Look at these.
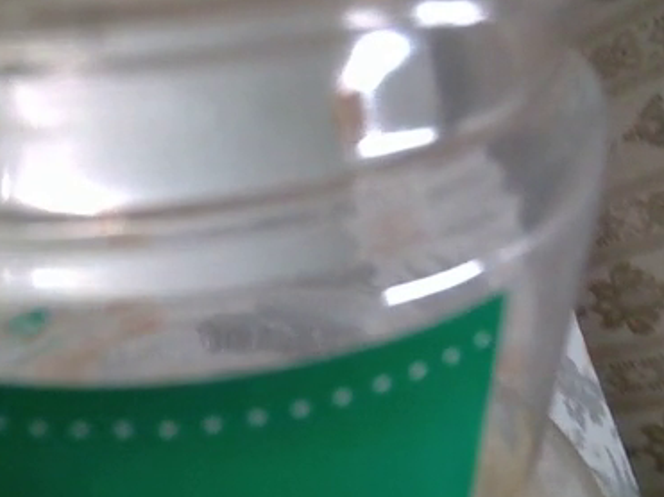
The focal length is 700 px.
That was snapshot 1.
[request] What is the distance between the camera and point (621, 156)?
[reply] 66.2 centimeters.
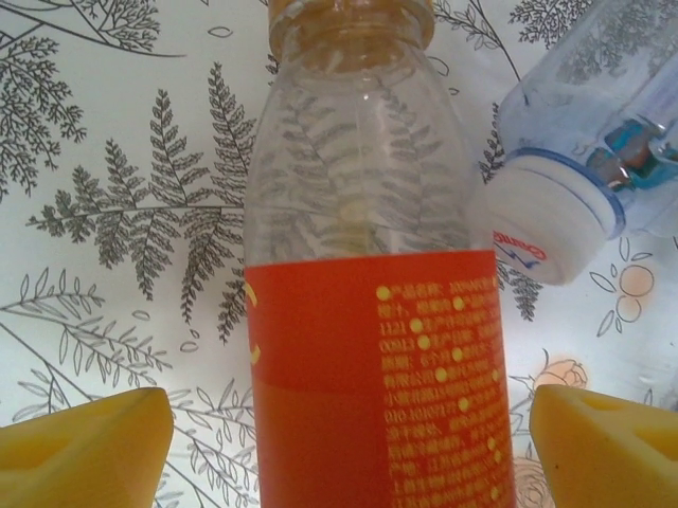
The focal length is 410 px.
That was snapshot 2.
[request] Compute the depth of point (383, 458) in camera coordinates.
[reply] 6.9 centimeters.
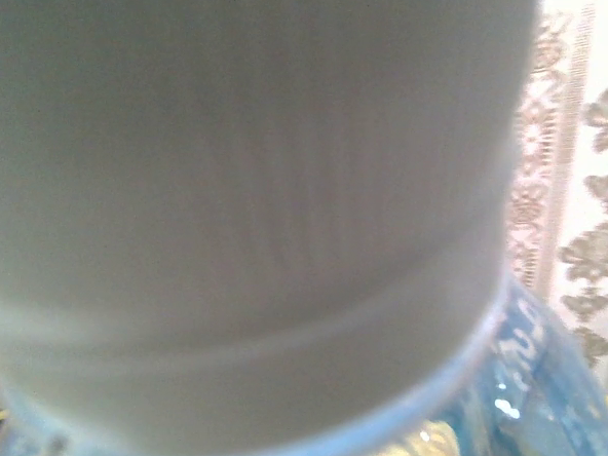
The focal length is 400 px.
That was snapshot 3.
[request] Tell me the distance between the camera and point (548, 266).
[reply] 38.0 centimeters.
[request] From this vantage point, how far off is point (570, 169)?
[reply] 32.5 centimeters.
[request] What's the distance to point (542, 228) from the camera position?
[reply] 35.8 centimeters.
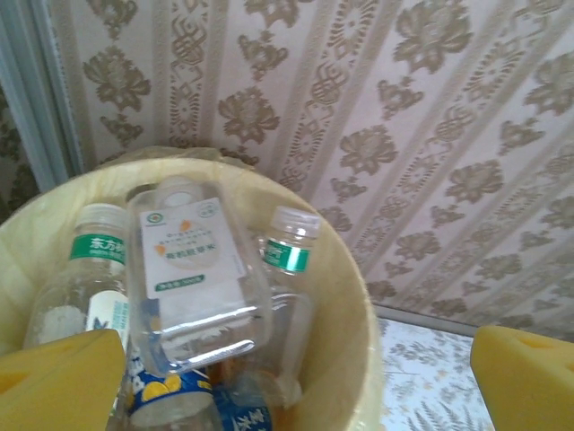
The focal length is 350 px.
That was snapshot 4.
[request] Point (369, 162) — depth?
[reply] 41.6 centimeters.
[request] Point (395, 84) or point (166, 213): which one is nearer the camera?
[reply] Point (166, 213).
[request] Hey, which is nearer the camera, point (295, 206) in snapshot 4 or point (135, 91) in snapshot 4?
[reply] Point (295, 206) in snapshot 4.
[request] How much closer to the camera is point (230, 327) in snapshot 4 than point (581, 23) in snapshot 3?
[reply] 6.1 centimeters.
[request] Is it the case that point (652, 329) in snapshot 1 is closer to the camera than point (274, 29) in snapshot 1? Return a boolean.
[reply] False
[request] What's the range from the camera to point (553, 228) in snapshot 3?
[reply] 35.7 centimeters.
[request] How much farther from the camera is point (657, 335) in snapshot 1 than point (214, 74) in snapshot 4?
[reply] 30.8 centimeters.
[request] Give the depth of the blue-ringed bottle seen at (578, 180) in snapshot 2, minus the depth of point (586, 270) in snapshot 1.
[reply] -59.9 centimeters.
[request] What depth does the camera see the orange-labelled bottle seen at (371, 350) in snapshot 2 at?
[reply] 7.0 centimeters.
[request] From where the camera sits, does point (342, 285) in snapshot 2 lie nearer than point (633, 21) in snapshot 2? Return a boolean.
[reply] True
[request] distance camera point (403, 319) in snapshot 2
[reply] 7.1 centimeters.
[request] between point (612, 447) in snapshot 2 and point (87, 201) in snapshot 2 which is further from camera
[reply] Point (87, 201) in snapshot 2.
